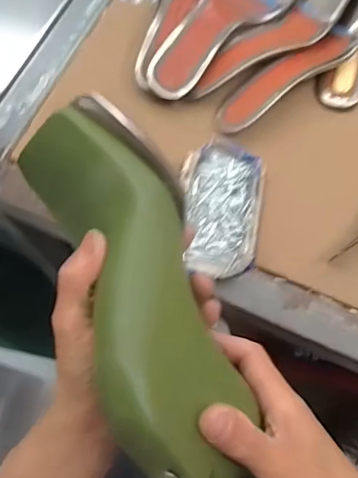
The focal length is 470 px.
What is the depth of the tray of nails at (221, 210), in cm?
44.3
